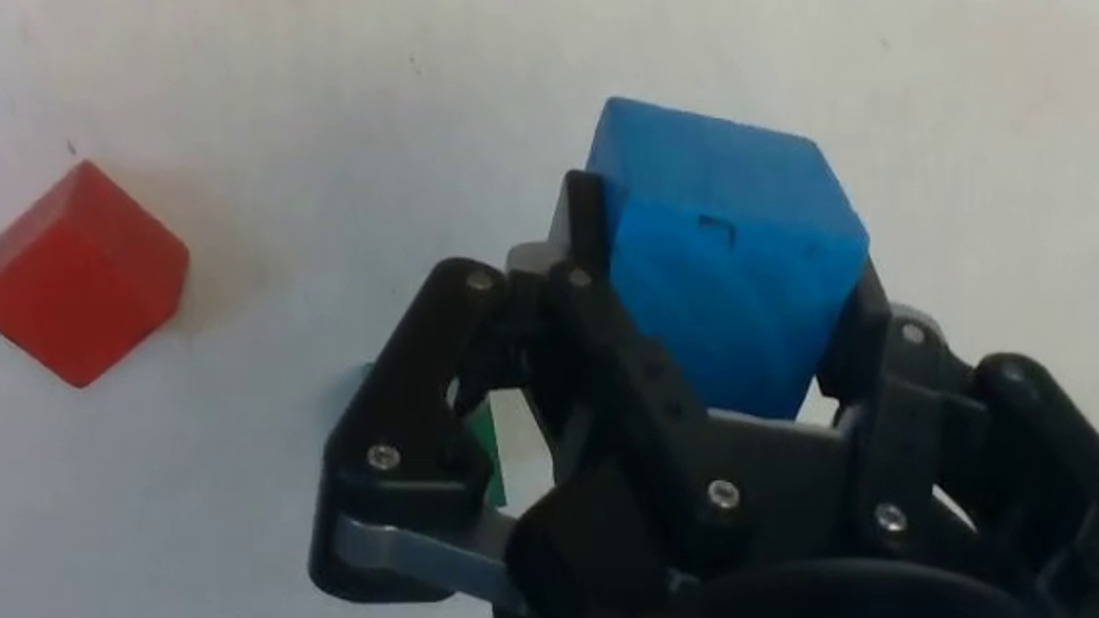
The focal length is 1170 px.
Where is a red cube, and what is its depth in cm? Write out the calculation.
Location: (76, 274)
Endpoints: (24, 347), (144, 210)
Span in the image = √((144 − 24)² + (347 − 210)²) = 182 px
True span ≈ 6.5 cm
Distance from the camera = focal length × true span ÷ span in the image = 1170 × 6.5 ÷ 182 = 41.8 cm
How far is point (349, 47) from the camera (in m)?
0.42
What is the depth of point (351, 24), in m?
0.41
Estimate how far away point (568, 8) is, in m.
0.42
